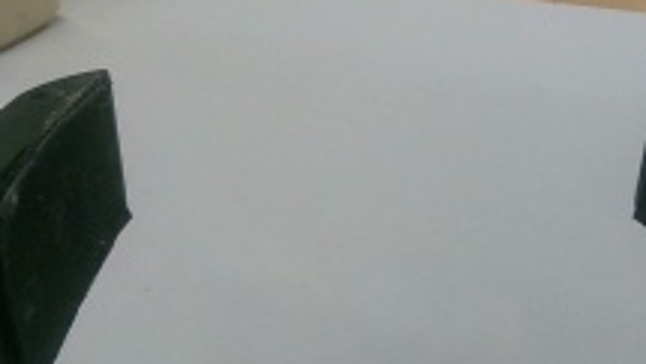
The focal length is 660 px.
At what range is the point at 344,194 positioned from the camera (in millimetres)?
273

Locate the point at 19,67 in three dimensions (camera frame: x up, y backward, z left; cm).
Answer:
(7.0, -39.8, 18.6)

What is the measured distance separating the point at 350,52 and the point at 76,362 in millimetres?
232

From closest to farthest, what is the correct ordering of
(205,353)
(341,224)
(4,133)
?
(4,133) < (205,353) < (341,224)

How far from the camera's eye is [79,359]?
0.22 meters

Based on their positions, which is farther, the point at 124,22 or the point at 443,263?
the point at 124,22

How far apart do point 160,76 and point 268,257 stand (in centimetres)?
17.2

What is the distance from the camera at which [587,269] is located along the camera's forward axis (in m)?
0.23

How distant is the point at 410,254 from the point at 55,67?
266 mm

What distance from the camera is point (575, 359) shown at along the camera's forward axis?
0.20 m

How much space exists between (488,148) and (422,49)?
10.6cm

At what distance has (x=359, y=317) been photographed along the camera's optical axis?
219mm

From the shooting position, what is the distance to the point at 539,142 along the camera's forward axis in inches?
11.39

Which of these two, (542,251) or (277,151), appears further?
(277,151)

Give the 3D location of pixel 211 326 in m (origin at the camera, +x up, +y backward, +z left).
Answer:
(-0.047, -0.222, 0.037)

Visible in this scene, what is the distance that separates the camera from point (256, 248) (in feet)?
0.82

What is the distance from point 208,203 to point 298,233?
0.04 metres

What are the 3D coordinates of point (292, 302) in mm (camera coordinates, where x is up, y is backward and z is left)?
(-40, -227, 10)

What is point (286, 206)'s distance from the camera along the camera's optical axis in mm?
269

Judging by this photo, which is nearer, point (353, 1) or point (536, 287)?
point (536, 287)

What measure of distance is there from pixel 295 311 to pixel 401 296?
36mm

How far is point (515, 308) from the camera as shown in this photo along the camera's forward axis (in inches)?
8.46

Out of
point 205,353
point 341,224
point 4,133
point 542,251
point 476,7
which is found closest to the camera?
point 4,133
